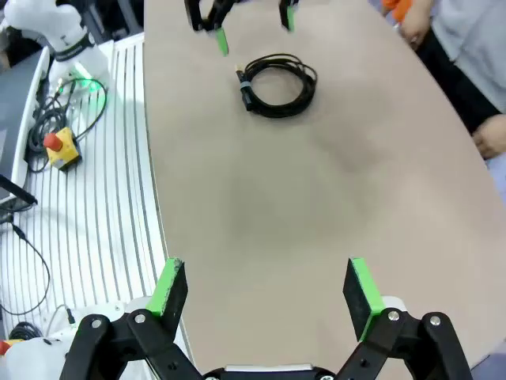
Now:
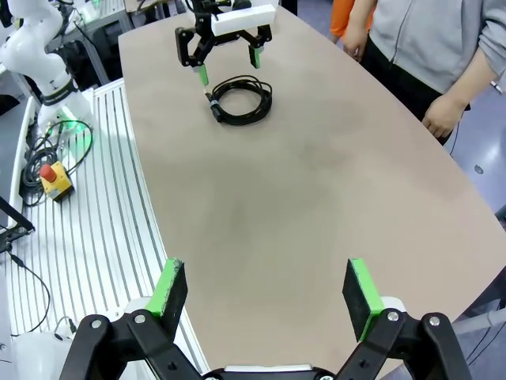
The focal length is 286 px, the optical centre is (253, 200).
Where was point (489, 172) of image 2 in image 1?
out of view
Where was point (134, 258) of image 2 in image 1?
[138, 244]
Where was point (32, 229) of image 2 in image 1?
[34, 202]
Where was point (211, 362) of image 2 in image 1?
out of view
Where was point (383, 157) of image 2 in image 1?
[431, 183]
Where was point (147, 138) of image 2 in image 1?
[162, 118]
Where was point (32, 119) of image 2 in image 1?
[44, 72]
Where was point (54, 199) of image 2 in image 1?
[60, 168]
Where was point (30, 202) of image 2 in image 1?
[35, 168]
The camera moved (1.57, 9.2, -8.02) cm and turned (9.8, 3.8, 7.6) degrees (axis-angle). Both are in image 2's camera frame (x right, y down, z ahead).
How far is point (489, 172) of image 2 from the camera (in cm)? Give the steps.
In image 1: out of view, so can't triangulate
Estimated depth ≈ 151.5 cm
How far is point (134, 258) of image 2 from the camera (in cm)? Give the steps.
In image 1: (138, 244)
Lens distortion: too large to triangulate
Estimated depth ≈ 58.8 cm
